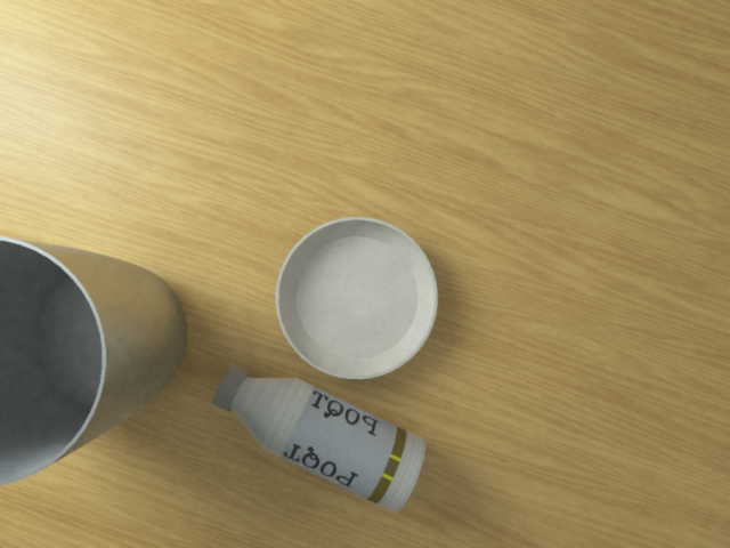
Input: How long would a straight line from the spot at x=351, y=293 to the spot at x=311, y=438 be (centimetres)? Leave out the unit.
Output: 11.2
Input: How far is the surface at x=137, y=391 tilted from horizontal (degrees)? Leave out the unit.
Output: 88
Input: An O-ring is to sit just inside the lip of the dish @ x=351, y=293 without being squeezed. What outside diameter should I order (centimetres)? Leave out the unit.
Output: 11.7
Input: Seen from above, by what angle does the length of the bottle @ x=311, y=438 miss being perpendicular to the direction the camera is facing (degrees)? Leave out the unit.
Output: 26
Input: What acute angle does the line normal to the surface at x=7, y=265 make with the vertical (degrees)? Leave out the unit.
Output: 88
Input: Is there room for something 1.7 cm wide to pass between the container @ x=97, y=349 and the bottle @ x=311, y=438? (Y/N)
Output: Y
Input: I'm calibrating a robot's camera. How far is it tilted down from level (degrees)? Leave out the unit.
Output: 88
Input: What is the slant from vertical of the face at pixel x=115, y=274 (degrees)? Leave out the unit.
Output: 2
